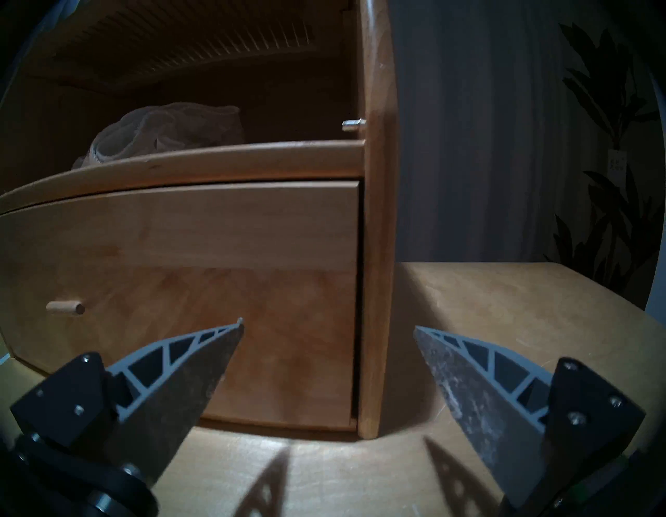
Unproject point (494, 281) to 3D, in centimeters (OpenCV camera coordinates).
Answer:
(28.5, 4.4, 41.3)

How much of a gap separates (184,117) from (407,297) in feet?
1.16

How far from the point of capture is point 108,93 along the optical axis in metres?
0.30

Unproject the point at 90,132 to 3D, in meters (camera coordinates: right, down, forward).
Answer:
(-0.350, -0.182, 0.296)

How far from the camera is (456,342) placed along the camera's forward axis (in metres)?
0.09

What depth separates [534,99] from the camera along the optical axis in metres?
0.81

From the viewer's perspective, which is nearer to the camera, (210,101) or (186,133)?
(186,133)

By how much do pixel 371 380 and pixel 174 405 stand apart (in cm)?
10.0

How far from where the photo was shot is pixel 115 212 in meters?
0.12

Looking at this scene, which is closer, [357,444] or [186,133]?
[357,444]

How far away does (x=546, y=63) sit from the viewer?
77.7 centimetres

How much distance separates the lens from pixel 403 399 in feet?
0.61

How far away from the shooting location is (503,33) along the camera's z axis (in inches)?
30.04

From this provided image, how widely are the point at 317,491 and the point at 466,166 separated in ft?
3.38

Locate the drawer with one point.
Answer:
(180, 289)

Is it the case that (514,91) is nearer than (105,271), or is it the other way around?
(105,271)

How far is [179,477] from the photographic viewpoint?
121mm

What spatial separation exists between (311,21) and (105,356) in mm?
346
